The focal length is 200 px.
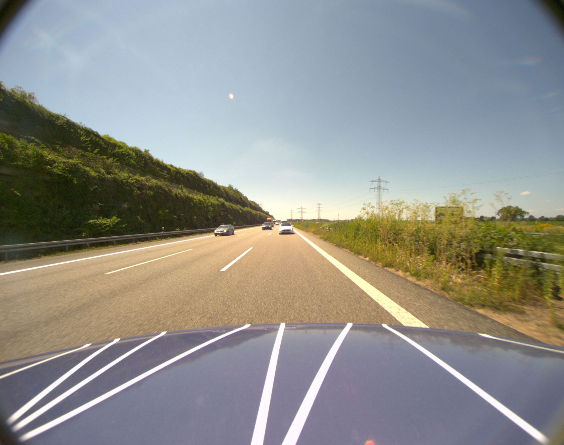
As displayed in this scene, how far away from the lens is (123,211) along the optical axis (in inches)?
788

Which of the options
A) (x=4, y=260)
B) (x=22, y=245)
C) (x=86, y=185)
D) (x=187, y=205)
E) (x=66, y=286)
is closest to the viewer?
(x=66, y=286)

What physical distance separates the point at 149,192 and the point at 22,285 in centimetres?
2133

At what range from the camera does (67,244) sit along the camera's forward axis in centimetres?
1188

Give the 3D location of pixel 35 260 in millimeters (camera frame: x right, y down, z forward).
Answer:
(-12645, 1835, 10102)

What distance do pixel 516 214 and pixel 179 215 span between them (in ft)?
110

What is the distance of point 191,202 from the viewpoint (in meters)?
35.8

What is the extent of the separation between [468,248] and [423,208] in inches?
93.1

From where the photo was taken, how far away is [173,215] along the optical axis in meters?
28.8

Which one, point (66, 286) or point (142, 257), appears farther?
point (142, 257)

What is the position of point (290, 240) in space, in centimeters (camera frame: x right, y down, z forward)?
(60, 136, 1692)

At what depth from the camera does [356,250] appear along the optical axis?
8.94 meters

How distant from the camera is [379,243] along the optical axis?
7.95 metres

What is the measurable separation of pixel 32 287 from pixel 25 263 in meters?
6.70

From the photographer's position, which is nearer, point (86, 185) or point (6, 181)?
point (6, 181)

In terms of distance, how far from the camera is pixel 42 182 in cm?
1363

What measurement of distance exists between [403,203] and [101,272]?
36.9ft

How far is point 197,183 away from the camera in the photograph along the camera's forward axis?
52717mm

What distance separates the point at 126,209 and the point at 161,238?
471cm

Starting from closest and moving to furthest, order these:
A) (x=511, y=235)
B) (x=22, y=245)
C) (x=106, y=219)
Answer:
(x=511, y=235), (x=22, y=245), (x=106, y=219)

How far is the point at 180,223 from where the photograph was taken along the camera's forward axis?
30.3 m

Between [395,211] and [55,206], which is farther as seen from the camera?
[55,206]

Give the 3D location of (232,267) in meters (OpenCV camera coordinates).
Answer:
(-1.88, 1.62, 7.44)
